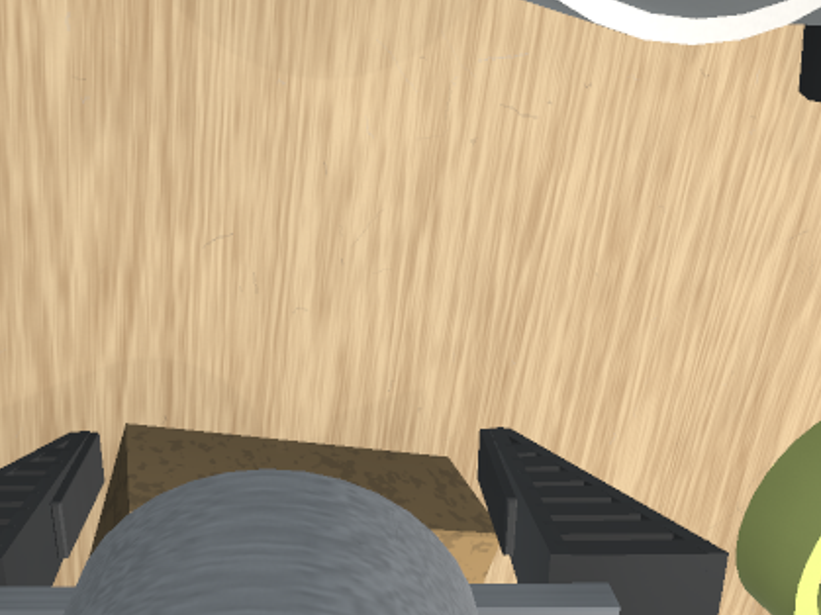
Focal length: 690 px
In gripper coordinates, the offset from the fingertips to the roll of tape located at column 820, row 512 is 0.172 m to the right, 0.056 m down and 0.050 m forward.
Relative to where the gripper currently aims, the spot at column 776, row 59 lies 0.135 m to the right and 0.090 m up.
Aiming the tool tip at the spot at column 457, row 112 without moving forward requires 0.041 m to the right and 0.079 m up.
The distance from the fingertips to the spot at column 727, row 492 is 0.175 m.
